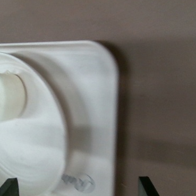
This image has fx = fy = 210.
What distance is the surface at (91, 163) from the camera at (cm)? 24.5 centimeters
